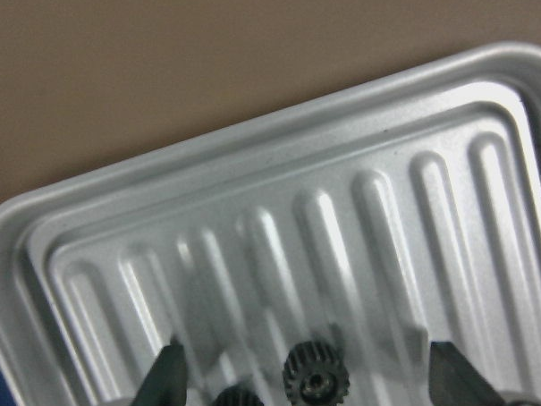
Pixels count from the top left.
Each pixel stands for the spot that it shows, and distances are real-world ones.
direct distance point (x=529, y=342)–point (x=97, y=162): 16.3 centimetres.
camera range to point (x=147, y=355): 14.5 centimetres.
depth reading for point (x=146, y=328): 14.4 centimetres.
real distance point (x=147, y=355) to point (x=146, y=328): 1.0 centimetres.
